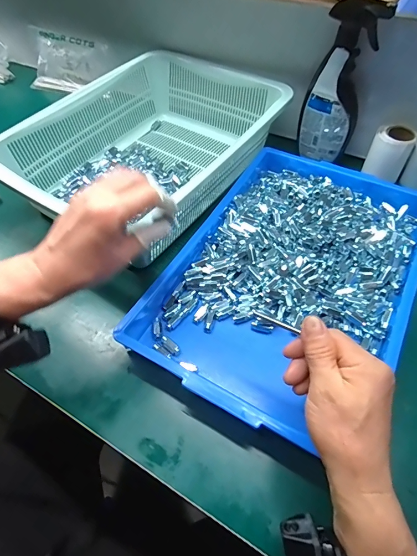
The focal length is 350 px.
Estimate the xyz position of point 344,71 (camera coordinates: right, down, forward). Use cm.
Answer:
(20.3, -31.0, 52.9)

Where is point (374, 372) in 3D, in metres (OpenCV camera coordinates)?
(0.128, 0.073, 0.279)

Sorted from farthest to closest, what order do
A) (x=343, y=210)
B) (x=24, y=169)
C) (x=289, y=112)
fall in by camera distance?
(x=289, y=112), (x=24, y=169), (x=343, y=210)

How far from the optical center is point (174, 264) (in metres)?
0.467

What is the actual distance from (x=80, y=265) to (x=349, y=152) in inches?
20.43

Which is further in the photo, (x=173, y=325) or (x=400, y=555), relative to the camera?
(x=173, y=325)

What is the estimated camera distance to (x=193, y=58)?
26.17 inches

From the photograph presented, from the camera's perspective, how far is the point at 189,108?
74.2cm

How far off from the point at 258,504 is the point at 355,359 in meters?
0.177

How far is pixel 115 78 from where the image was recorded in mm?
636

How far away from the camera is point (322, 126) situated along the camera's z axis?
1.957 ft

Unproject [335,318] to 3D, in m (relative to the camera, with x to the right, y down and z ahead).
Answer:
(0.159, 0.051, 0.449)

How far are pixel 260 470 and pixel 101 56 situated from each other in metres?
0.839

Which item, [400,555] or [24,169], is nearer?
[400,555]

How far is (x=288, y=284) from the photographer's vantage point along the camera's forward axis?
46.8cm

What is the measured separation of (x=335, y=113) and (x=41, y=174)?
495mm

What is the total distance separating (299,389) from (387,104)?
48.6 cm

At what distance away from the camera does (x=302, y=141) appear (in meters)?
0.636

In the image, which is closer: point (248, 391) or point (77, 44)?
point (248, 391)

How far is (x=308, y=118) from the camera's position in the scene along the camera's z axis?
1.972 ft

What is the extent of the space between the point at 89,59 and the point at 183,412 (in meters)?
0.768

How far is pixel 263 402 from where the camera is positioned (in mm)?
402

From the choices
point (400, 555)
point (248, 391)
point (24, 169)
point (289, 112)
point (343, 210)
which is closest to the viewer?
point (400, 555)
